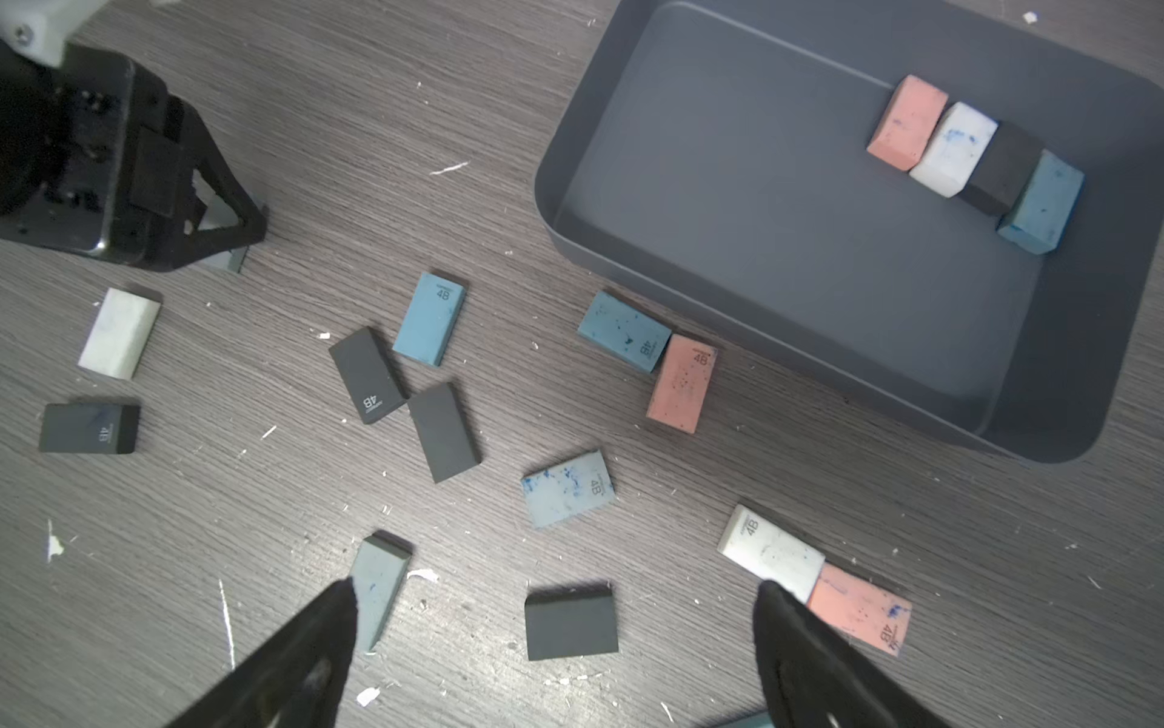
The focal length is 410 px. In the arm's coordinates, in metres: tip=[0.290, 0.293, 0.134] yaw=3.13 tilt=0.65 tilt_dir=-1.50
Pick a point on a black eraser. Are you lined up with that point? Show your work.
Black eraser: pixel (571, 620)
Where the gripper would land if it went straight down: (583, 515)
Error right in the picture ≈ -0.005 m
Error up in the picture ≈ -0.044 m
Picture right, in the arm's axes = (cos(yaw), sin(yaw)) = (cos(3.13), sin(3.13)) = (-1.000, 0.012)
Picture up, in the arm's axes = (-sin(yaw), cos(yaw)) = (-0.012, -1.000)
Move = error right · picture right + error up · picture up = -0.005 · (-1.000, 0.012) + (-0.044) · (-0.012, -1.000) = (0.006, 0.044) m
Goal = tip + move = (0.290, 0.293) + (0.006, 0.044) = (0.296, 0.337) m
Length of the move = √(0.006² + 0.044²) = 0.044 m
Lined up (within 0.02 m)? 0.044 ≥ 0.02, so no
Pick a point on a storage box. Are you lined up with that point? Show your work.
Storage box: pixel (547, 189)
Where the gripper would land if it went straight down: (583, 515)
Error right in the picture ≈ -0.017 m
Error up in the picture ≈ 0.156 m
Picture right, in the arm's axes = (cos(yaw), sin(yaw)) = (cos(3.13), sin(3.13)) = (-1.000, 0.012)
Picture up, in the arm's axes = (-sin(yaw), cos(yaw)) = (-0.012, -1.000)
Move = error right · picture right + error up · picture up = -0.017 · (-1.000, 0.012) + 0.156 · (-0.012, -1.000) = (0.015, -0.156) m
Goal = tip + move = (0.290, 0.293) + (0.015, -0.156) = (0.305, 0.137) m
Length of the move = √(0.015² + (-0.156)²) = 0.157 m
Lined up (within 0.02 m)? 0.157 ≥ 0.02, so no
